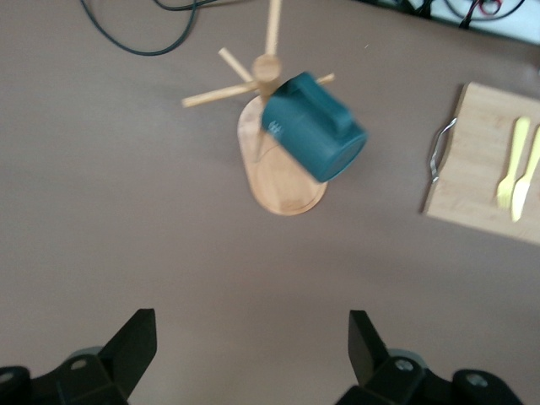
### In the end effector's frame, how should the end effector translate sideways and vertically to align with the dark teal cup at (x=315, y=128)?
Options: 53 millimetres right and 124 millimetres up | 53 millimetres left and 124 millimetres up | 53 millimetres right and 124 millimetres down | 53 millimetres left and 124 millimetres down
53 millimetres right and 124 millimetres up

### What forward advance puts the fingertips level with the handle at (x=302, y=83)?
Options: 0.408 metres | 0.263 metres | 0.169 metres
0.169 metres

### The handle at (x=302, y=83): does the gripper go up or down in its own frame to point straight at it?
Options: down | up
up

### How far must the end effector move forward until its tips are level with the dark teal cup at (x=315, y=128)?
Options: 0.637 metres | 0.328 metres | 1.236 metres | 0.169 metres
0.169 metres

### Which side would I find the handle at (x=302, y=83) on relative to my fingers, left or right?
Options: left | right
right

